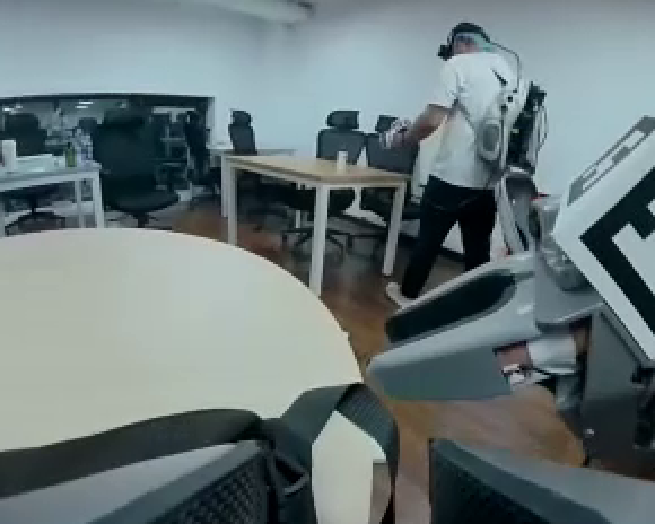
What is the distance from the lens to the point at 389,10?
289.8 centimetres

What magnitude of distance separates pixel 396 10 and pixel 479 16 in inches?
35.47

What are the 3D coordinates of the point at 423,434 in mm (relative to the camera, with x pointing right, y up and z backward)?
(365, -665, -1181)

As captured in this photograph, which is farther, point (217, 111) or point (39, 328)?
point (217, 111)

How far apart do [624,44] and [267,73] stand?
13.781 feet

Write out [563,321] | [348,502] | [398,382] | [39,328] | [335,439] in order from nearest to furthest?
[563,321], [398,382], [348,502], [335,439], [39,328]

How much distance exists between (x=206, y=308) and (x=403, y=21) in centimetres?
346.2

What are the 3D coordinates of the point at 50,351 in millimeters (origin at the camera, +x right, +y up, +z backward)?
(-332, -103, -339)

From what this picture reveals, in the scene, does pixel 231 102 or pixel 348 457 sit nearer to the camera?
pixel 348 457

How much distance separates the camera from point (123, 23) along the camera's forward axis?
3094 millimetres

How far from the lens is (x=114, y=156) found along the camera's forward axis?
2.389m

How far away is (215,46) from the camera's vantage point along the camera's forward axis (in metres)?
3.864

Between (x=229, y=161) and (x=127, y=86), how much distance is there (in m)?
2.207

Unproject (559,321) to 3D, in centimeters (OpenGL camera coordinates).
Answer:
(9.3, -2.4, -11.8)

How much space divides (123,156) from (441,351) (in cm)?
297.9

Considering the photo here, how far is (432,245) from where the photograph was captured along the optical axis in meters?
1.856

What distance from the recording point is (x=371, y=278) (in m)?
2.511

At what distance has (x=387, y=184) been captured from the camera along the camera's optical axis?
6.880 ft

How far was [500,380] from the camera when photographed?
0.138 meters

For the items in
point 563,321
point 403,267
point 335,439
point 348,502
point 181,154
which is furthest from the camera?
point 181,154

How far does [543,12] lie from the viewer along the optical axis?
194.2 cm

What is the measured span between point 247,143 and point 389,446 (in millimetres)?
3507

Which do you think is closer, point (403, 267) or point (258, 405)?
point (258, 405)
